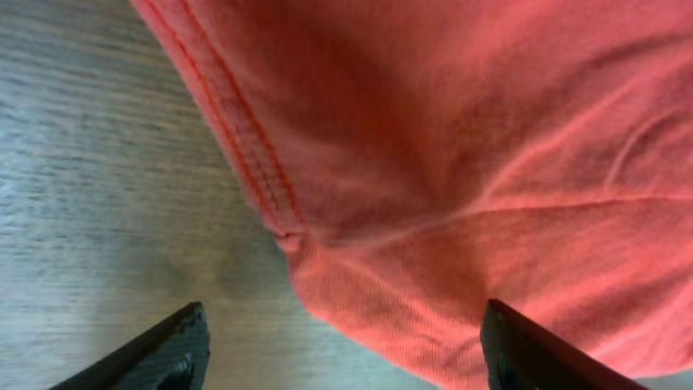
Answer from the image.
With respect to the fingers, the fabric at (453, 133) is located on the right.
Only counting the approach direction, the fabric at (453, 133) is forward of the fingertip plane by 0.011 m.
